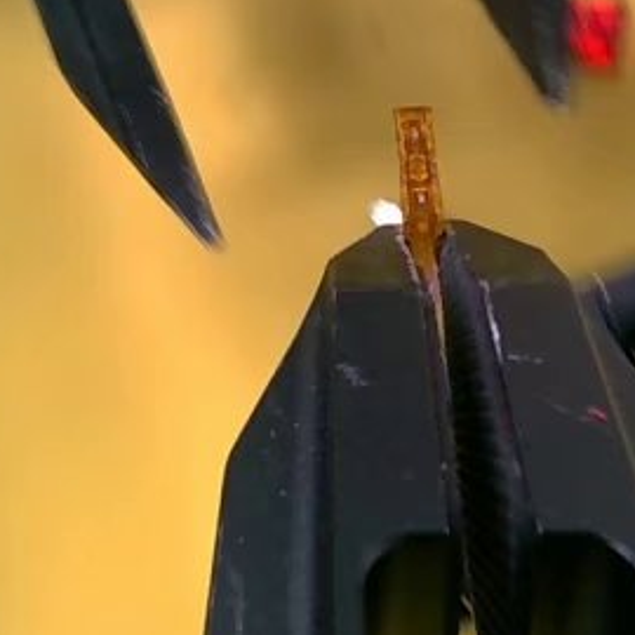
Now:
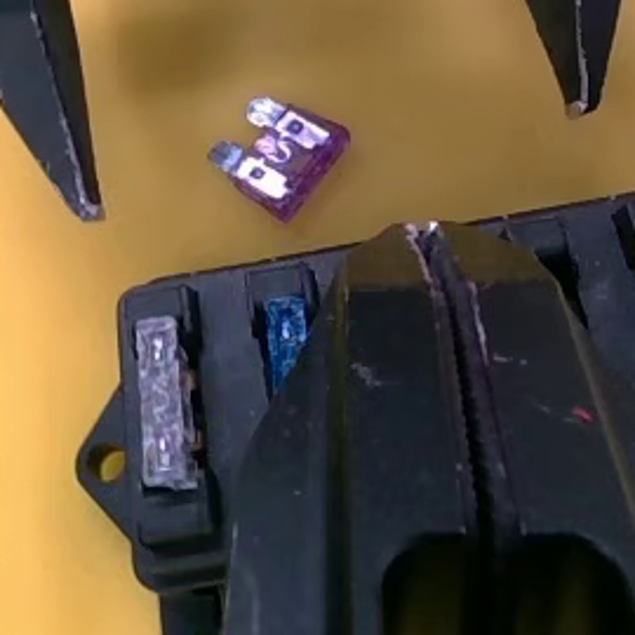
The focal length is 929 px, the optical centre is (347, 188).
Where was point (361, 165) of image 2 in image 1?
hidden
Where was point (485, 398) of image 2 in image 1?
on the gripper
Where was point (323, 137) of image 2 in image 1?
hidden
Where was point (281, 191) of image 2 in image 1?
hidden
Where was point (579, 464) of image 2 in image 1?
on the gripper
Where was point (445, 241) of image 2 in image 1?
on the gripper
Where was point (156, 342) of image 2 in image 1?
hidden
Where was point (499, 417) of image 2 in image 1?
on the gripper
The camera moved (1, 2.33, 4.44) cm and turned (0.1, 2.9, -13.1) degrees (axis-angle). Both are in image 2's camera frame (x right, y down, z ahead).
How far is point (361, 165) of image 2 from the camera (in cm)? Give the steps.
In image 1: hidden, so can't triangulate
Estimated depth ≈ 15.4 cm
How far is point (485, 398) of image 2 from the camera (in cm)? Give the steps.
In image 1: it moves with the camera, so can't triangulate
Estimated depth ≈ 6.8 cm
